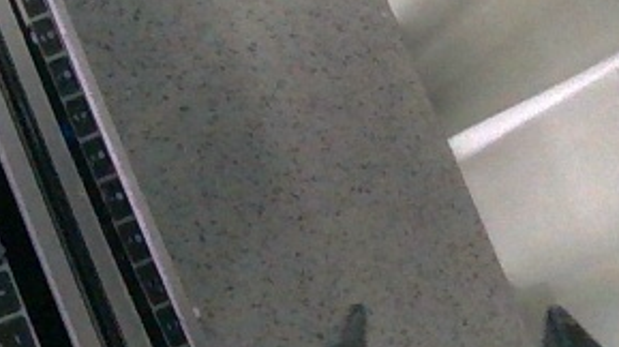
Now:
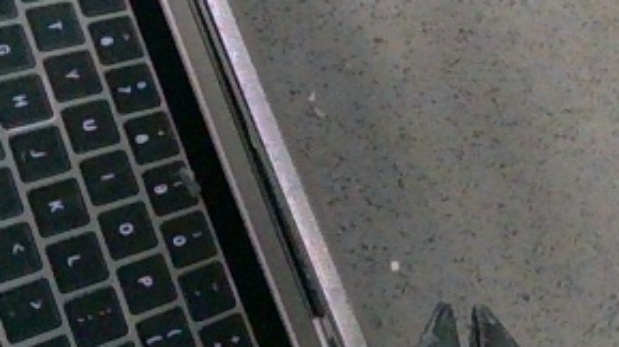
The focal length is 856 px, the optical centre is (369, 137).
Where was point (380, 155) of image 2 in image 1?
[183, 213]
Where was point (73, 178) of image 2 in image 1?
out of view
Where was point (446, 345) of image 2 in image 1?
on the gripper
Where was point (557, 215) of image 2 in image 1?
[352, 260]
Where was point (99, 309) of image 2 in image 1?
out of view
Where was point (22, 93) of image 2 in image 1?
out of view
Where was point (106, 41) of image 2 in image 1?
out of view
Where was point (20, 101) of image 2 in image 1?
out of view
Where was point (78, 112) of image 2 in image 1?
out of view
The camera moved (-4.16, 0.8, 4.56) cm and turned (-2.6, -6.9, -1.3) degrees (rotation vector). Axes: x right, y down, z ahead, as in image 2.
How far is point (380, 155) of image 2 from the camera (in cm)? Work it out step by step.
Same point in image 1: (183, 213)
Lens distortion: small
Corrected for the turn = (183, 213) rotated by (2.6, 6.9, 1.3) degrees = (288, 170)
Disparity in x = 288 - 380 = -92 px
Pixels from centre = 288 - 369 = -81 px
Depth = (focal length · move right - pixels from centre · move ahead) / disparity = (856 · (-4.16) - (-81) · 4.56) / (-92) = (-3560.96 - (-369.36)) / (-92) = -3191.6 / (-92) = 34.7 cm
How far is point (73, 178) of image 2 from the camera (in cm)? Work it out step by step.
Same point in image 1: out of view, so can't triangulate
Depth ≈ 27.8 cm
